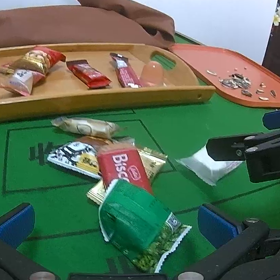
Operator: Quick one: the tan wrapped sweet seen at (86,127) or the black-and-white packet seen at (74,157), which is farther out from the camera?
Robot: the tan wrapped sweet
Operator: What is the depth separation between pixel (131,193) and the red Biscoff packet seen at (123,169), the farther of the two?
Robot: 1.8 inches
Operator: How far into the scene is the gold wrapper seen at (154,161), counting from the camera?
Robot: 8.8 inches
